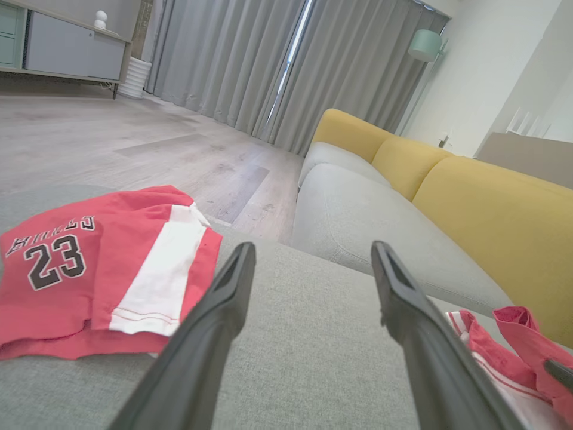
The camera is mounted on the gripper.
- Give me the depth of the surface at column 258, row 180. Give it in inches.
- I'd say 80.9 in.
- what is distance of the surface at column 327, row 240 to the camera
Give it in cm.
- Somewhere near 68.5 cm.
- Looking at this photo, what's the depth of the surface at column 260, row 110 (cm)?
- I'd say 361.7 cm.
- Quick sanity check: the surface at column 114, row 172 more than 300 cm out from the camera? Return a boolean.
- false
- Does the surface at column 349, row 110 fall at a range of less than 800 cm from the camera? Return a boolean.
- true
